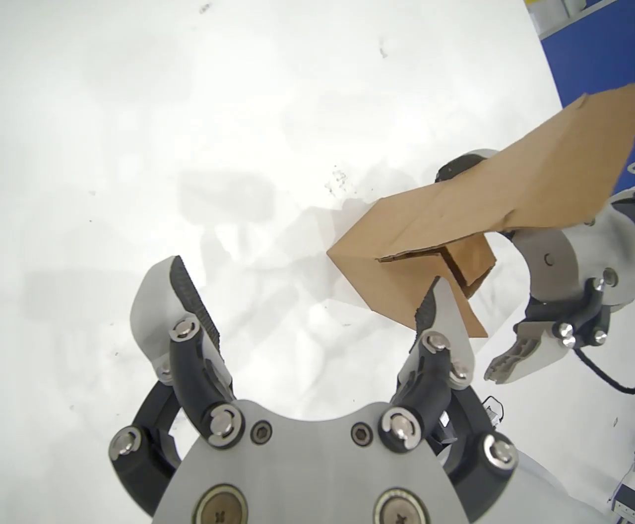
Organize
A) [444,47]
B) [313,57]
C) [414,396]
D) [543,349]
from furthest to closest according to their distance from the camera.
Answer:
[444,47] > [313,57] > [543,349] > [414,396]

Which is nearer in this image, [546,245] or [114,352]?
[546,245]

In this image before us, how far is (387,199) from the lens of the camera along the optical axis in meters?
0.22

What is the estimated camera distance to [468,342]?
85 mm

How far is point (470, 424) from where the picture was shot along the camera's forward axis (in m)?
0.07

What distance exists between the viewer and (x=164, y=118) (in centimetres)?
16.6

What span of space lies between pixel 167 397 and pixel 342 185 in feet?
0.66

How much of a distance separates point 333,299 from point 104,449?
22.6 centimetres

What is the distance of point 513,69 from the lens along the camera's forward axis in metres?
0.28

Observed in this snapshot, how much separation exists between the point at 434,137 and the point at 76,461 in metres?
0.44

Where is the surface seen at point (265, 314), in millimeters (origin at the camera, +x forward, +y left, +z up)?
(207, 38, -41)

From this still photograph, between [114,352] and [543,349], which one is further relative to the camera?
[114,352]

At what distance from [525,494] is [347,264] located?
1.191ft

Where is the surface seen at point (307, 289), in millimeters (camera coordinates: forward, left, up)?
(217, 2, -19)

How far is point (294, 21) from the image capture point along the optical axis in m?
0.19

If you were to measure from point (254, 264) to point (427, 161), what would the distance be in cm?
20.8

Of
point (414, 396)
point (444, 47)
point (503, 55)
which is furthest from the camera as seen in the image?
point (503, 55)

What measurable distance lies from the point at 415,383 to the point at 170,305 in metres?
0.08

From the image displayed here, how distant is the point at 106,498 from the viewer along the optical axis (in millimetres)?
177

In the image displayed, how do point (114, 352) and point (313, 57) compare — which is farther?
point (313, 57)

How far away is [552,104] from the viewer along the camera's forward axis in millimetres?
310

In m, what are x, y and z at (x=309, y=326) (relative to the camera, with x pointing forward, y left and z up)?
(0.222, 0.000, -0.055)

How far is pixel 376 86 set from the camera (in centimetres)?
21.9
